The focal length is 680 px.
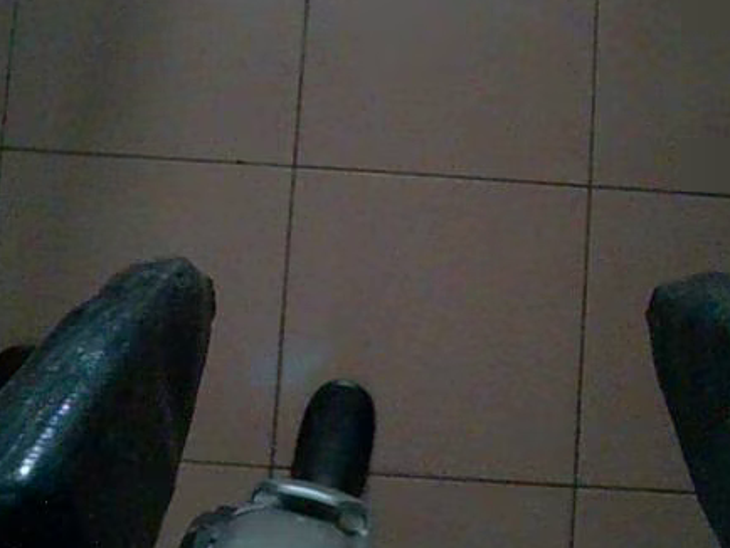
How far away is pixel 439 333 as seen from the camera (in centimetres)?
71.0

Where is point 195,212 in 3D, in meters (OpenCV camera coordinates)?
(-0.176, -0.064, 0.711)

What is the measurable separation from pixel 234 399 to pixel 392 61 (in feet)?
1.283

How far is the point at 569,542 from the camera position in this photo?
70.0 cm

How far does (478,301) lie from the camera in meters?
0.712

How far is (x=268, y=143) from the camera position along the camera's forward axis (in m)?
0.717

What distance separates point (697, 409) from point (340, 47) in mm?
688

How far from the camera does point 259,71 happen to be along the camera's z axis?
2.360ft

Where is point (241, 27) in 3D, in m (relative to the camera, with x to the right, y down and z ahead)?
(-0.131, -0.262, 0.721)

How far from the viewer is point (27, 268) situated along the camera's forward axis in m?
0.708

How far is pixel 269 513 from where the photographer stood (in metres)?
0.298

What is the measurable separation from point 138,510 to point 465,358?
650 millimetres

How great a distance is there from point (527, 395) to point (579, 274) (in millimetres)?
137

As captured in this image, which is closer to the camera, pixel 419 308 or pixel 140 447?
pixel 140 447

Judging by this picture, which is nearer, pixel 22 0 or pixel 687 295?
pixel 687 295

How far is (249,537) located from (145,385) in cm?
21.7

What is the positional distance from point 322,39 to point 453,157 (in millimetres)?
187

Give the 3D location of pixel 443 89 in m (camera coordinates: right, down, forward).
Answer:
(0.083, -0.195, 0.723)

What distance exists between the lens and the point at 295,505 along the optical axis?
12.58 inches

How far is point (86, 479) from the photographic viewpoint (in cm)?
6.3

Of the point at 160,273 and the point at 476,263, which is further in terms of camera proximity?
the point at 476,263
